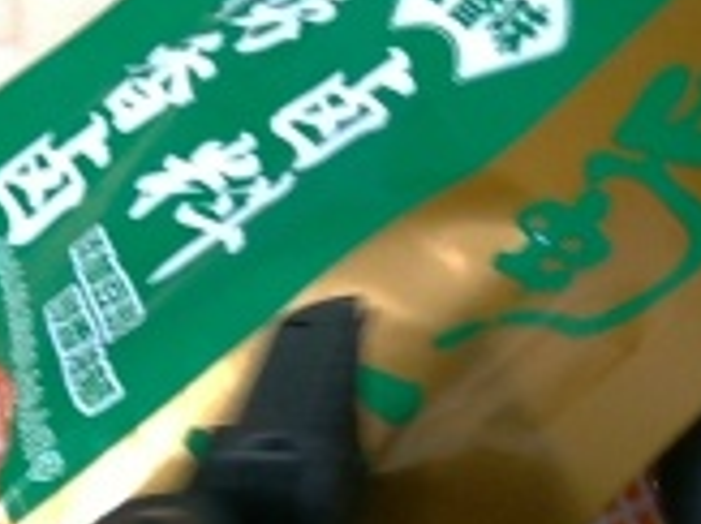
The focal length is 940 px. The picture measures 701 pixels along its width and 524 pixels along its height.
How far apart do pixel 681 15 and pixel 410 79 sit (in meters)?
0.047

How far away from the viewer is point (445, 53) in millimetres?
147

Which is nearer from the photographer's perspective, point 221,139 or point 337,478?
point 337,478

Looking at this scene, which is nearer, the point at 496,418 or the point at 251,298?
the point at 496,418

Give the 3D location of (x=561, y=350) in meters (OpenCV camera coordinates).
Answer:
(0.020, 0.008, 0.088)

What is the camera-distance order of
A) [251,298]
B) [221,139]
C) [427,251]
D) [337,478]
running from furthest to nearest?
1. [221,139]
2. [251,298]
3. [427,251]
4. [337,478]

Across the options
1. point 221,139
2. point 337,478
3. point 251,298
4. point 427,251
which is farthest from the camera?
point 221,139

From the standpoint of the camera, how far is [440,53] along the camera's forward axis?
147 millimetres

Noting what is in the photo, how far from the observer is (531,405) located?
0.086 metres

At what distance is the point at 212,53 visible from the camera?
17.4cm

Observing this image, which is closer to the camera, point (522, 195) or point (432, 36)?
point (522, 195)

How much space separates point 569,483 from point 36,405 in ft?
0.290

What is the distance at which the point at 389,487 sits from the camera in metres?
0.090

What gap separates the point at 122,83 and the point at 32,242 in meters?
0.036

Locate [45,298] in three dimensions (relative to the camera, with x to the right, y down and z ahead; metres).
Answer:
(-0.049, 0.006, 0.155)

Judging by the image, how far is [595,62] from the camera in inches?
5.08

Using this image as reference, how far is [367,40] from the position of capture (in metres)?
0.158

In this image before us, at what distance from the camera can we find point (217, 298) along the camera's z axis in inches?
5.32

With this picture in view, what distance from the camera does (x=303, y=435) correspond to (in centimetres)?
7.6

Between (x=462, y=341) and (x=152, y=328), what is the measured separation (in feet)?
0.195

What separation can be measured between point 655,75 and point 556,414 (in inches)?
1.60

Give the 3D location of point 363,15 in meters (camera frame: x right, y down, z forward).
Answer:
(0.003, -0.042, 0.162)

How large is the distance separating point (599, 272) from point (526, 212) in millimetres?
13
